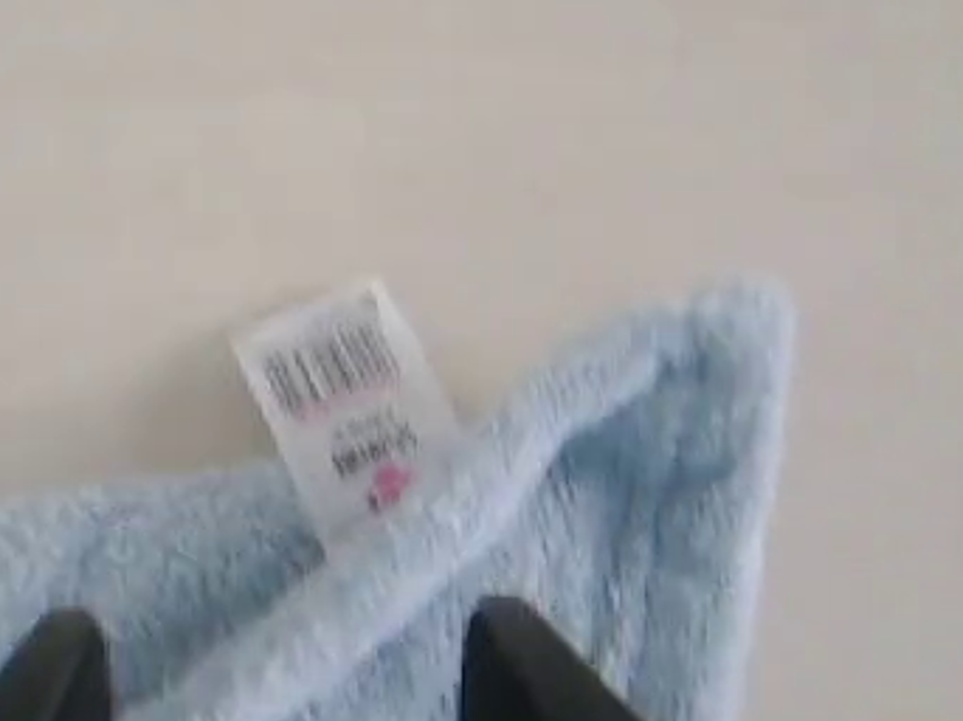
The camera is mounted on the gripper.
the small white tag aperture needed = 2.9 centimeters
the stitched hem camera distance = 22.7 centimeters
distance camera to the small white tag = 23.3 centimeters
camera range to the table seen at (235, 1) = 25.1 centimeters
